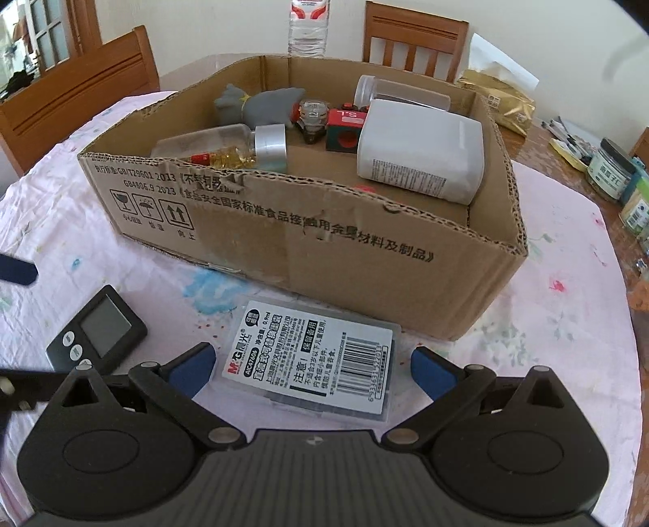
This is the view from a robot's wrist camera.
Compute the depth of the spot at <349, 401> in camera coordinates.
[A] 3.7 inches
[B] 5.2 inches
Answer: B
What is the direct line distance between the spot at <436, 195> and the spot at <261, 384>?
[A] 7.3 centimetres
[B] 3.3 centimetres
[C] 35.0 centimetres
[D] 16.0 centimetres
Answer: D
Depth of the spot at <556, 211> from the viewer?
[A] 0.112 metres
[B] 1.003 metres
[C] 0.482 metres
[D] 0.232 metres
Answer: D
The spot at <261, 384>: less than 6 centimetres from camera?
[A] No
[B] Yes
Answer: A
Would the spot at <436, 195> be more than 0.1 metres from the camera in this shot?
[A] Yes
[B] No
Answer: A
